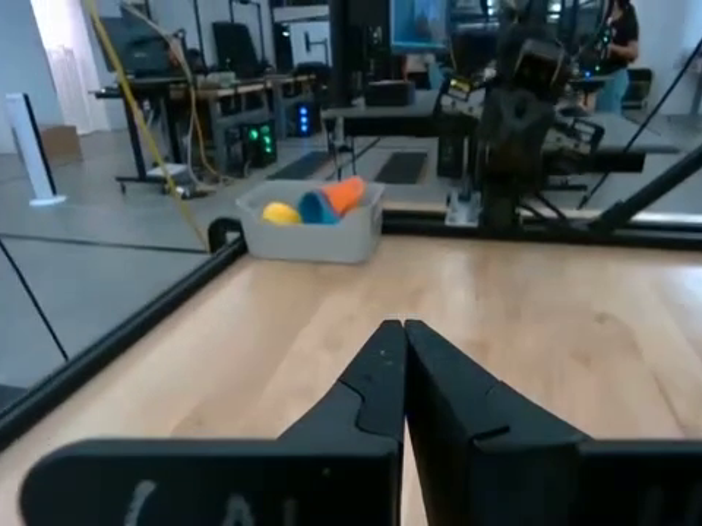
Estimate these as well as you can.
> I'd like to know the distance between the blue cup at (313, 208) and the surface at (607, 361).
16.4 in.
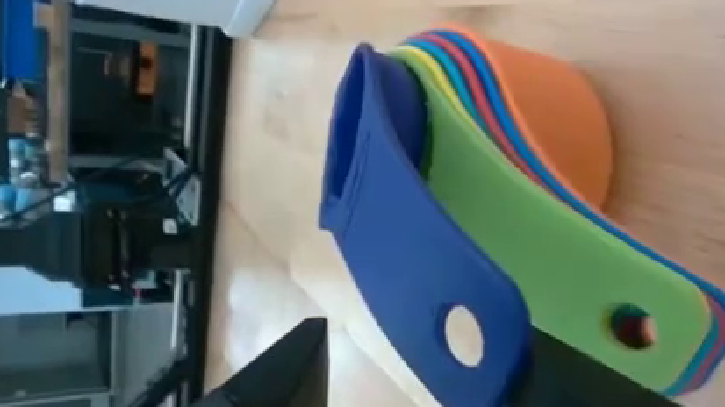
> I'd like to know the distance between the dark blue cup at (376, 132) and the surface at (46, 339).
210.6 in.
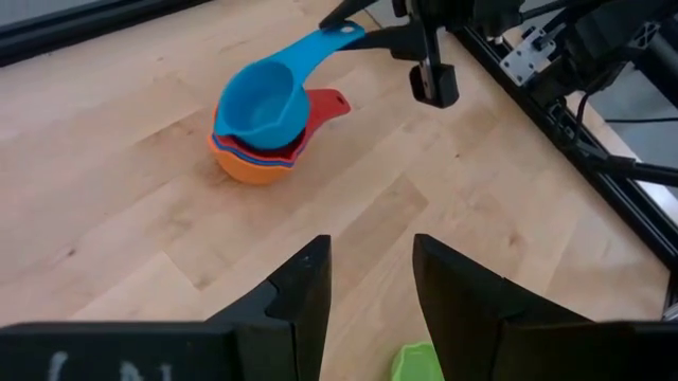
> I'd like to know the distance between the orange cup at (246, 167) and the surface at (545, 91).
19.1 in.
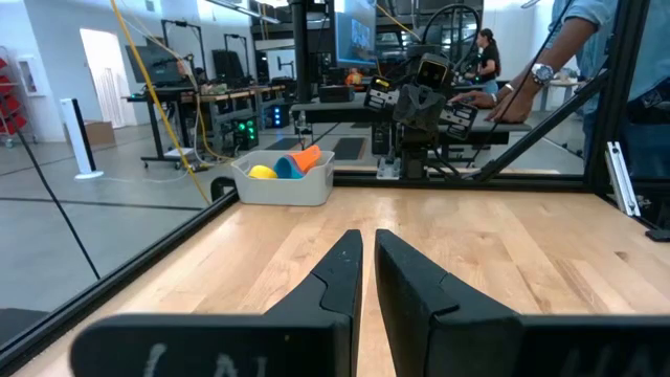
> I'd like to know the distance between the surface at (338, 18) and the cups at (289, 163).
23.5 in.
